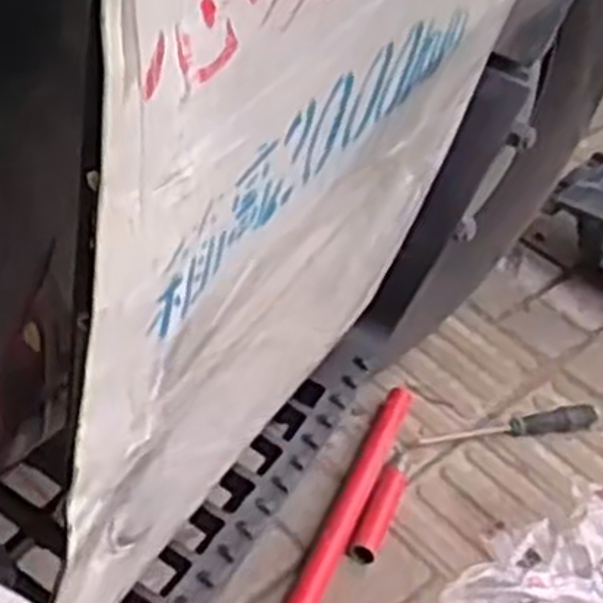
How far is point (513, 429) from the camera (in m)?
1.243
